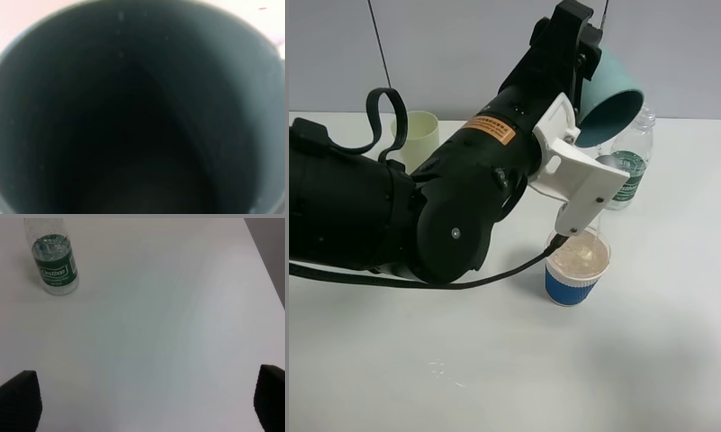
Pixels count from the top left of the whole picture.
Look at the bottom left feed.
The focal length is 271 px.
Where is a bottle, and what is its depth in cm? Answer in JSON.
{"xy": [54, 260], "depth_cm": 37.9}
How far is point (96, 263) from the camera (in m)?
0.491
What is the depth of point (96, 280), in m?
0.467
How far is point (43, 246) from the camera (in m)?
0.366
